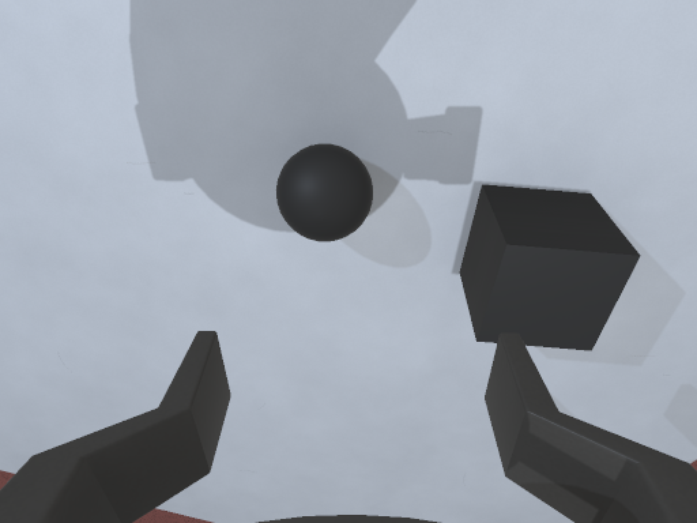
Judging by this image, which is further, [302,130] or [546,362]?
[546,362]

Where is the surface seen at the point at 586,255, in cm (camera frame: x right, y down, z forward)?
(8.7, -0.2, 17.7)

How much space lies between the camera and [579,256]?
177mm

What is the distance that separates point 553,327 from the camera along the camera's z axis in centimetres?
19.7

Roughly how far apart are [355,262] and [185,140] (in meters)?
0.097

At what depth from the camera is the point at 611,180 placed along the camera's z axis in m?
0.212

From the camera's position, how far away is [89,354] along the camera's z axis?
0.953 feet

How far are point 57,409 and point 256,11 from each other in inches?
11.33

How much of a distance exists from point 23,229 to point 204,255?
90mm

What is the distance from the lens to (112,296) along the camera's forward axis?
263 mm

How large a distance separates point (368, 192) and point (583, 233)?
84 mm

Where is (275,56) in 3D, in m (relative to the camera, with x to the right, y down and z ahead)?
(-0.028, -0.080, 0.188)

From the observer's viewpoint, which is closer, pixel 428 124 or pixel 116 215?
pixel 428 124

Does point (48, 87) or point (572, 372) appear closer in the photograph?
point (48, 87)

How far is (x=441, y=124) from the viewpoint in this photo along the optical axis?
0.659 feet

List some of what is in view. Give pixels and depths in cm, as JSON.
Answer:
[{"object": "block", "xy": [543, 267], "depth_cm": 18.1}, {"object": "ball", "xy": [324, 192], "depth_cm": 17.9}]

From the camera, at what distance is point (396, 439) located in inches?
12.84

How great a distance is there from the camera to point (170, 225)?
0.771 ft
